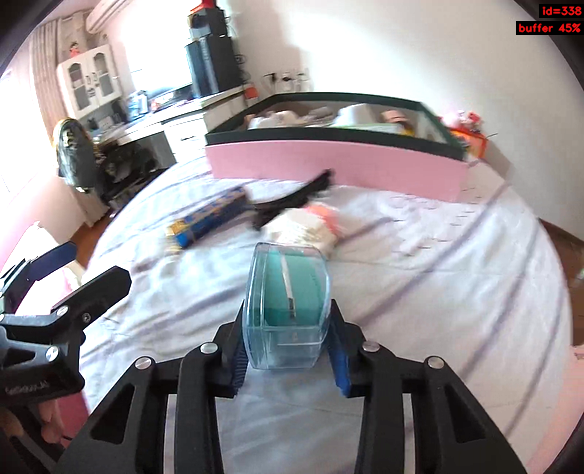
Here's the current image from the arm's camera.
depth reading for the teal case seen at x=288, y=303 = 8.5 cm.
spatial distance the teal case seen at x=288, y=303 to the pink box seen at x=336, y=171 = 16.1 cm.
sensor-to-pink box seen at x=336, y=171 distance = 20.6 cm.
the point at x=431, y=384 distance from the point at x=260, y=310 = 6.8 cm.
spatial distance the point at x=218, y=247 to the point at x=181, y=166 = 21.5 cm.
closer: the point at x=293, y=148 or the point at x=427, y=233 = The point at x=427, y=233.
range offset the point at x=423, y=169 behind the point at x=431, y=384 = 11.8 cm.
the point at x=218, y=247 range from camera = 17.2 cm.
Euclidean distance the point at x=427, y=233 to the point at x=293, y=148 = 14.4 cm.
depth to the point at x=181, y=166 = 30.4 cm.
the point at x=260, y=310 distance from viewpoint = 8.3 cm.
